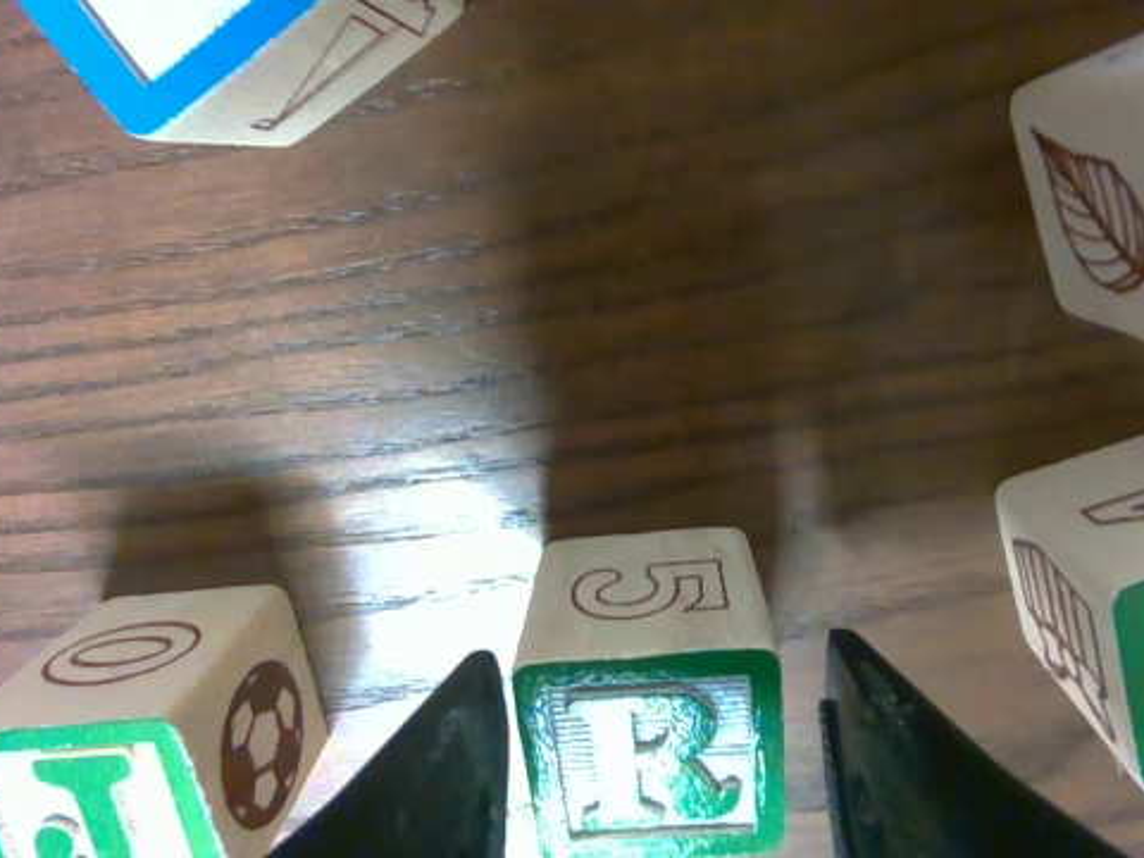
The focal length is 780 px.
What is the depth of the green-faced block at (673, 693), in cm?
8.6
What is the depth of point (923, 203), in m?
0.099
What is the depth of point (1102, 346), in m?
0.105
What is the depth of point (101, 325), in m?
0.104
